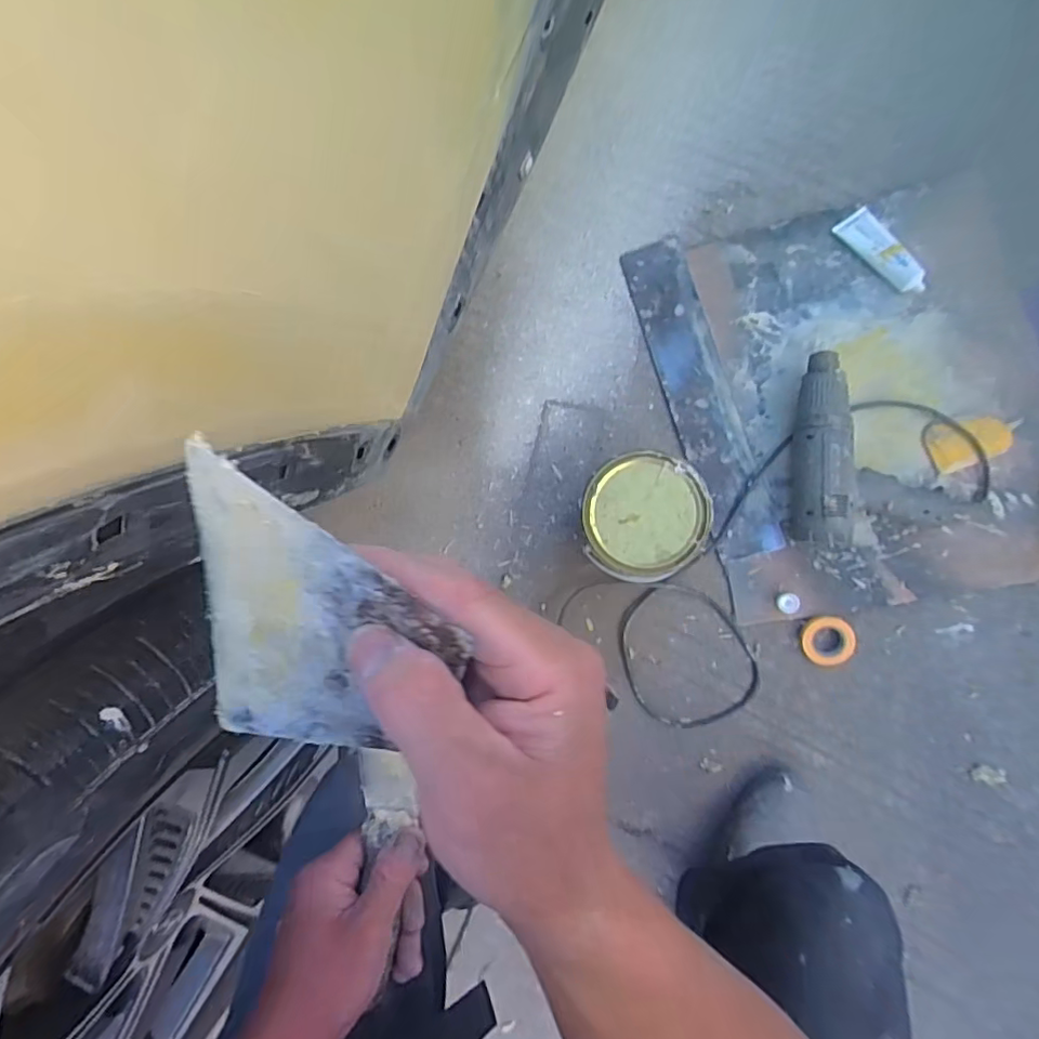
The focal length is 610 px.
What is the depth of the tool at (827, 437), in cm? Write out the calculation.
Edge pixels: (827, 351), (823, 546)
Physical size across the line of sight ≈ 25.6 cm
Size in pixels = √((827 − 823)² + (546 − 351)²) = 195 px
Depth = focal length × physical size / size in pixels = 610 × 25.6 / 195 = 80.1 cm
